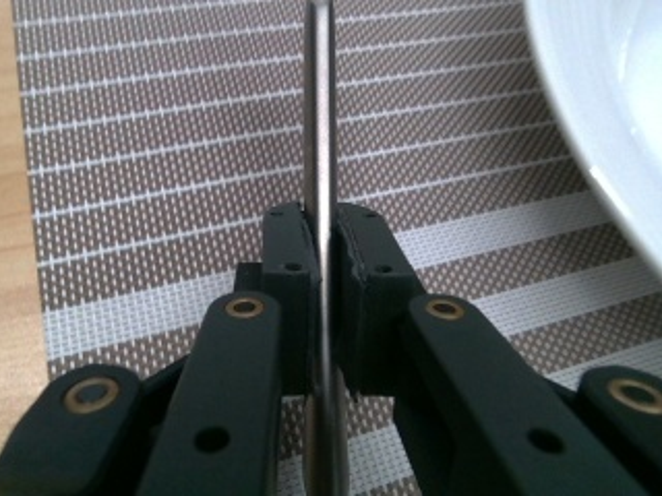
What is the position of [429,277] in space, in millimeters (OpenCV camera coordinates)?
(25, 8, 121)

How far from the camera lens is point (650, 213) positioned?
9.9 cm

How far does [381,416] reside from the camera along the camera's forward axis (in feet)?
0.34

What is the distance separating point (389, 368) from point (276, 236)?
0.03 metres

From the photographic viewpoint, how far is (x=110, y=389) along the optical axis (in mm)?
58

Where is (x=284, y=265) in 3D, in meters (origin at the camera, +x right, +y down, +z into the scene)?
(-0.009, 0.003, 0.080)

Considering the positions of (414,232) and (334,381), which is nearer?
(334,381)

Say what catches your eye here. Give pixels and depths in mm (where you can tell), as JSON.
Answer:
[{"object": "striped placemat", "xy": [162, 156], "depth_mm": 117}, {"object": "thin metal utensil", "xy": [321, 125]}, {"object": "white plate", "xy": [638, 133]}]

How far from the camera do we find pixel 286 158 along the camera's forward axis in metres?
0.12

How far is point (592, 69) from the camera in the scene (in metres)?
0.11

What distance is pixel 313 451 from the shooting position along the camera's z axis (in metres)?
0.08

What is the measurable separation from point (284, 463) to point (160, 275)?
52mm

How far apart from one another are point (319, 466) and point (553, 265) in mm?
87

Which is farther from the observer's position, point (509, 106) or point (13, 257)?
point (509, 106)

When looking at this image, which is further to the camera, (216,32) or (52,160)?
(216,32)

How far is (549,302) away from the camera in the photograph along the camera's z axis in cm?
12.6

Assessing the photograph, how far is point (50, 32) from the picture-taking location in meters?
0.12

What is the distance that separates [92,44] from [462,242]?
122 mm
